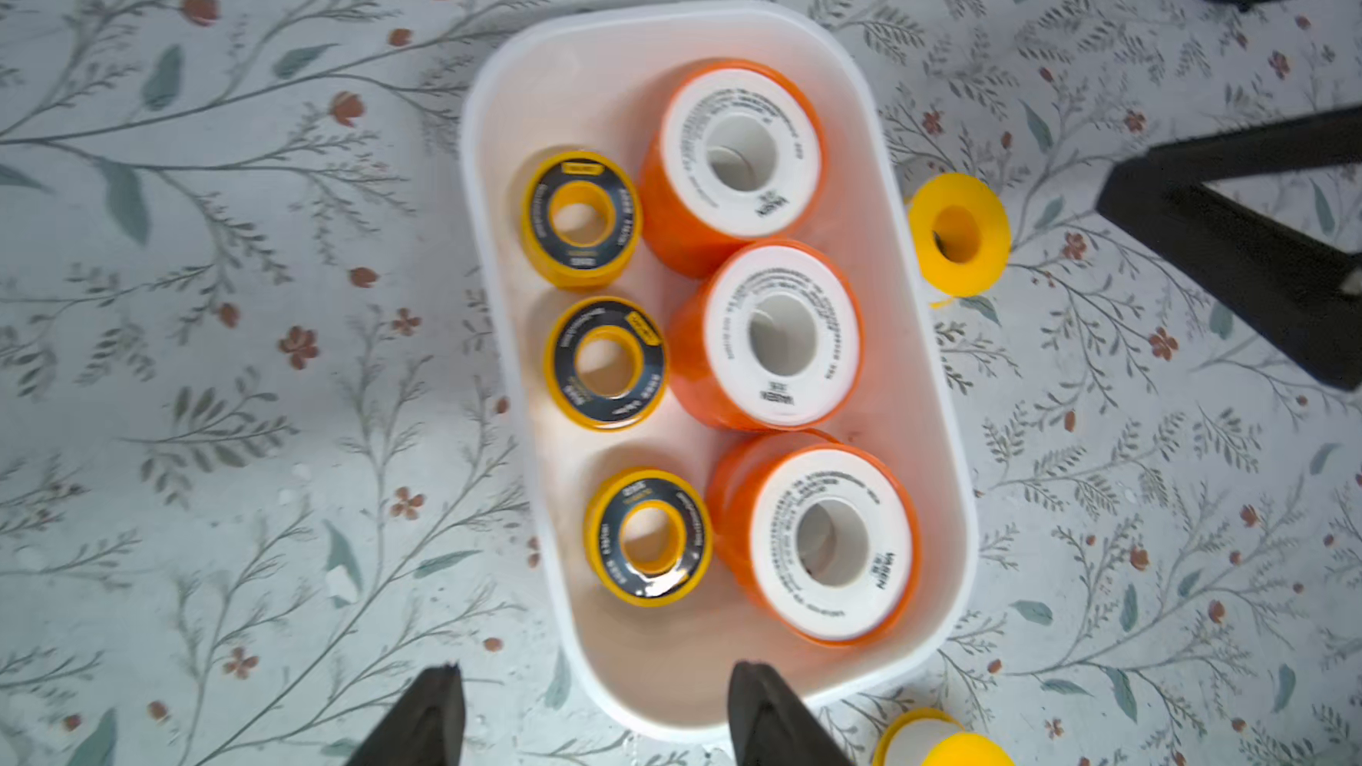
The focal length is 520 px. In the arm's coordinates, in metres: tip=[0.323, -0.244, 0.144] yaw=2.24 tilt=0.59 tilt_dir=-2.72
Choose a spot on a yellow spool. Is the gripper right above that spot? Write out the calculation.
Yellow spool: at (955, 211)
Where the gripper would land: (575, 589)
Error right in the picture: about 0.194 m
Error up in the picture: about 0.154 m
Picture right, in the arm's axes = (cos(yaw), sin(yaw)) = (cos(2.24), sin(2.24)) = (-0.620, 0.784)
Picture up, in the arm's axes = (-sin(yaw), cos(yaw)) = (-0.784, -0.620)
Move = error right * picture right + error up * picture up = 0.194 * (-0.620, 0.784) + 0.154 * (-0.784, -0.620) = (-0.241, 0.057) m
Goal = tip + move = (0.323, -0.244) + (-0.241, 0.057) = (0.082, -0.187) m
Length of the move = sqrt((-0.241)^2 + 0.057^2) = 0.248 m
Lined up (within 0.02 m)? 0.248 >= 0.02, so no
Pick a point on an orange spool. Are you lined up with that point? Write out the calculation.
Orange spool: at (735, 157)
Where the gripper would land: (575, 589)
Error right in the picture: about 0.072 m
Error up in the picture: about 0.160 m
Picture right, in the arm's axes = (cos(yaw), sin(yaw)) = (cos(2.24), sin(2.24)) = (-0.620, 0.784)
Picture up, in the arm's axes = (-sin(yaw), cos(yaw)) = (-0.784, -0.620)
Move = error right * picture right + error up * picture up = 0.072 * (-0.620, 0.784) + 0.160 * (-0.784, -0.620) = (-0.170, -0.043) m
Goal = tip + move = (0.323, -0.244) + (-0.170, -0.043) = (0.153, -0.287) m
Length of the move = sqrt((-0.170)^2 + (-0.043)^2) = 0.175 m
Lined up (within 0.02 m)? 0.175 >= 0.02, so no
